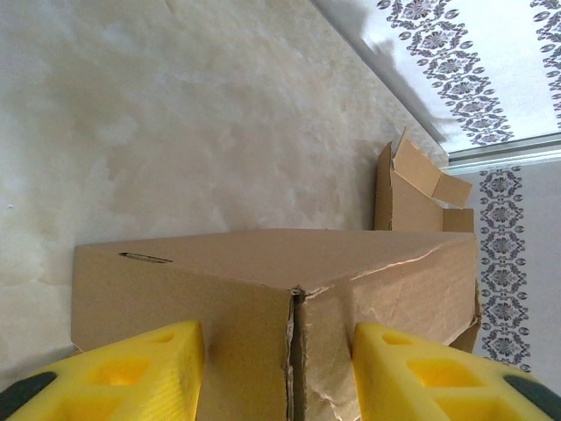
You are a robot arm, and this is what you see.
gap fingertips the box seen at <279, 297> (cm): 2
